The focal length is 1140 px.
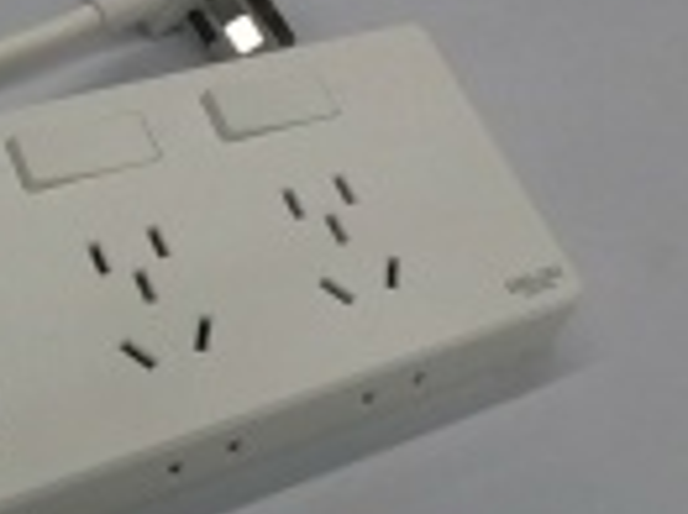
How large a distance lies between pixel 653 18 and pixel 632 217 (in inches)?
3.03

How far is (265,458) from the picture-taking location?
0.242 metres

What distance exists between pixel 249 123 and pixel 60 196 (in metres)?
0.045

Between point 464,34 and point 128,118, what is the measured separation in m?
0.111

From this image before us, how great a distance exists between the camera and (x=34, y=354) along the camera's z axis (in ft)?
0.728

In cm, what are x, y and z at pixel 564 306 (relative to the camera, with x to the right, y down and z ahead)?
(5.0, 1.1, 25.2)

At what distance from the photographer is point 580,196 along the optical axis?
0.299m

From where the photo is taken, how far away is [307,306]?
23.8 centimetres

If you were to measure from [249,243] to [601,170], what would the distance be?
0.111m

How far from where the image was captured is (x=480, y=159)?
267mm

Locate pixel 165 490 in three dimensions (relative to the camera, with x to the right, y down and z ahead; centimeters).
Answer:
(-3.6, 4.7, 23.2)

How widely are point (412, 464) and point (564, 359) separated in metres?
0.048

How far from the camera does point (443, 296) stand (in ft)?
0.806

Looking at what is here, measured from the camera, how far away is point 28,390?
0.715 feet

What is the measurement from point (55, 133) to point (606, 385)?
138 mm

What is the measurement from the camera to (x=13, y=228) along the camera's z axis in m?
0.235

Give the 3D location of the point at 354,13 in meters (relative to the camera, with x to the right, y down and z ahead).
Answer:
(0.003, -0.067, 0.319)

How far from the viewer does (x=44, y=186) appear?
0.241 metres

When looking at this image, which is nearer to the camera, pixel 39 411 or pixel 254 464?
pixel 39 411
